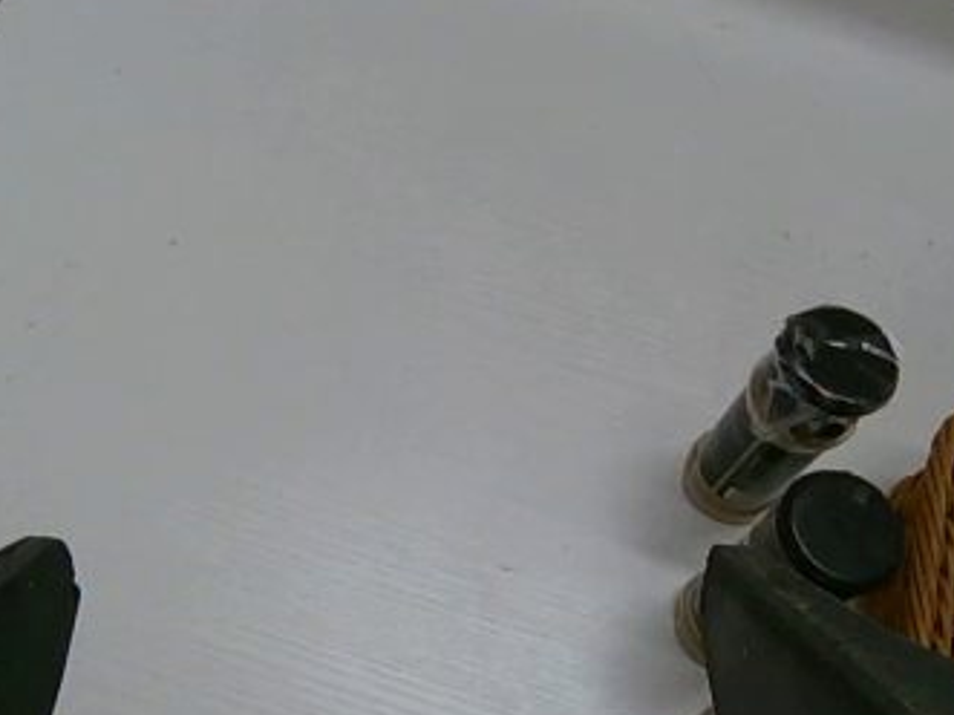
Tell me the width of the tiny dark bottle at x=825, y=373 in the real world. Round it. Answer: About 3cm
